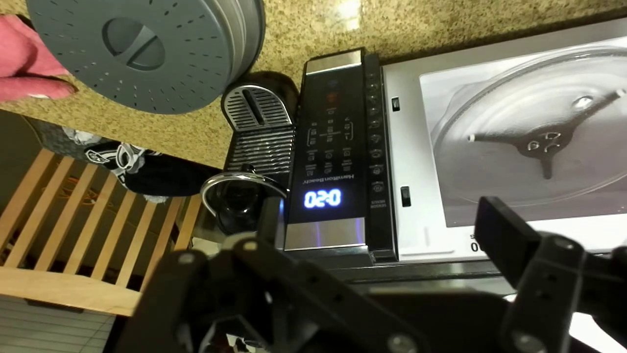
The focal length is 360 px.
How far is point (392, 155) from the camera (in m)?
0.38
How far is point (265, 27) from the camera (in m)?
0.46
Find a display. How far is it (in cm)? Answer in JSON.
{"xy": [321, 199], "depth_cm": 33.5}
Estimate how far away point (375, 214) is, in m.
0.32
